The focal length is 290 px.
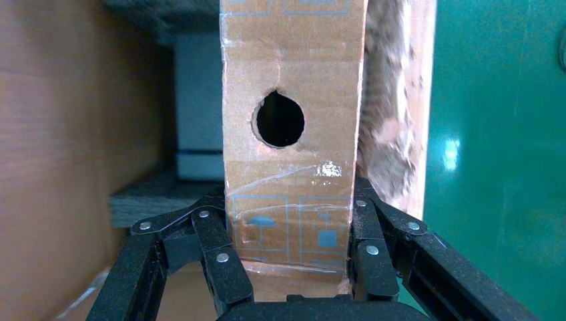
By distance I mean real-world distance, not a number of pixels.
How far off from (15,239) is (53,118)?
10.5 cm

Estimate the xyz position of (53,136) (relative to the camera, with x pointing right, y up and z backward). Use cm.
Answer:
(-20.9, 2.4, -26.1)

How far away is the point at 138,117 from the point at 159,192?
10.2cm

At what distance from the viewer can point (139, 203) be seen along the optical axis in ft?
1.09

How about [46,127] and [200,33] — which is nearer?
[46,127]

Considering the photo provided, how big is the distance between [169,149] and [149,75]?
0.11 m

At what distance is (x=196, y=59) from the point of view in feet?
1.25

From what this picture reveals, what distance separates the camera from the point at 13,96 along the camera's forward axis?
0.739 ft

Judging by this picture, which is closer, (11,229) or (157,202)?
(11,229)

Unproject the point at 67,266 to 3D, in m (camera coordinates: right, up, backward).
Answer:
(-0.215, -0.101, -0.284)

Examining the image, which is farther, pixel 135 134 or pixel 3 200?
pixel 135 134

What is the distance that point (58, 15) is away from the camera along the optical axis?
25.7 cm

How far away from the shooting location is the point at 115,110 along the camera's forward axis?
0.33 metres

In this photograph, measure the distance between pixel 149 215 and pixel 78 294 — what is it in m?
0.10

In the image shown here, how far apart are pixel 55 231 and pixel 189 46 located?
25.8 cm

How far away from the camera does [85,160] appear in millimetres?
298

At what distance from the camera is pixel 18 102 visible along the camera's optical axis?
0.23 meters

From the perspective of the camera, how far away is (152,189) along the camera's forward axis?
1.178ft

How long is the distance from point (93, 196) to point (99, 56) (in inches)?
5.86

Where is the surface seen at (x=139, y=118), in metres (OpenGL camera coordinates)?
(-0.188, 0.059, -0.374)

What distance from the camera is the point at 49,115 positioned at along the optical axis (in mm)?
255
